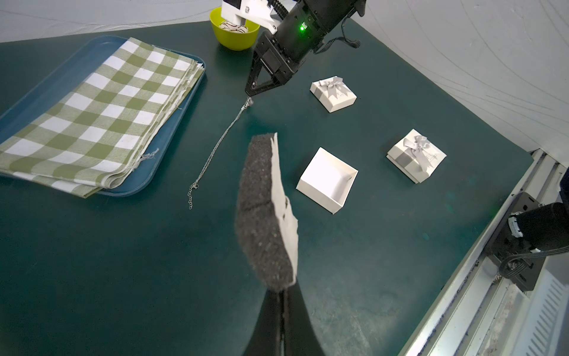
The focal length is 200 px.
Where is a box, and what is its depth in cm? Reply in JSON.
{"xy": [327, 179], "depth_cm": 33.5}
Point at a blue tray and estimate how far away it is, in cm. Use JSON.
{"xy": [84, 62], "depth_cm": 36.2}
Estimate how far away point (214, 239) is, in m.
0.260
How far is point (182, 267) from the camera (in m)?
0.239
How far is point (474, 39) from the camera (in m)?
0.521
